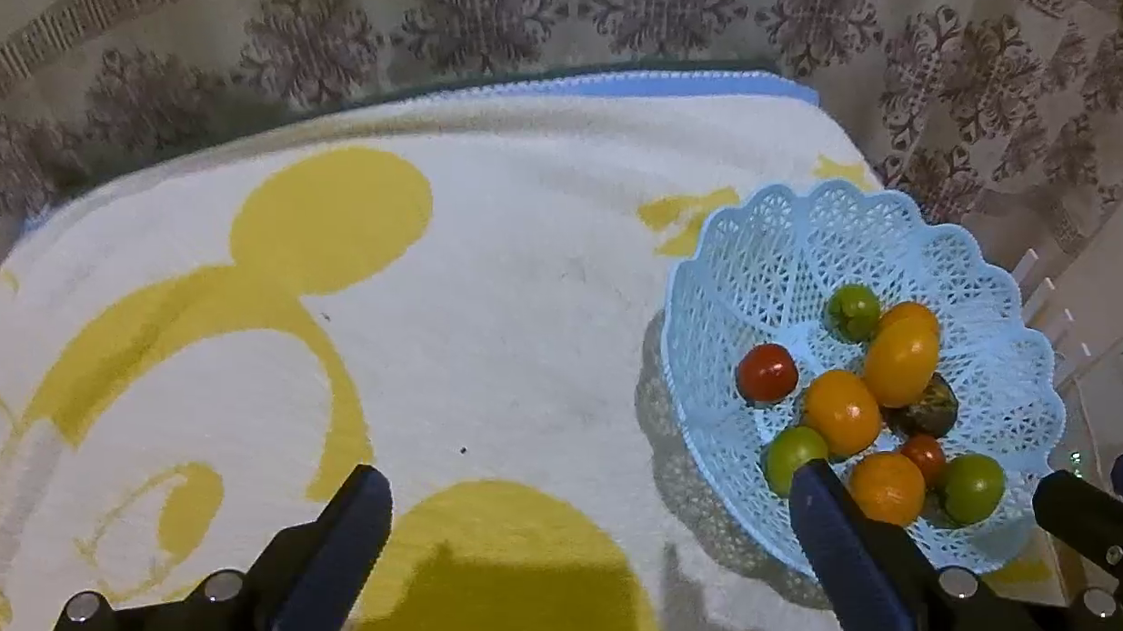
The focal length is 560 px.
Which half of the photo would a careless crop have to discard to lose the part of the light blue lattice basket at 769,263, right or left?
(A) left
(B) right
B
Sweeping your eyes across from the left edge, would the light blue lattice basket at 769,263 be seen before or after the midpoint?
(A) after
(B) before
A
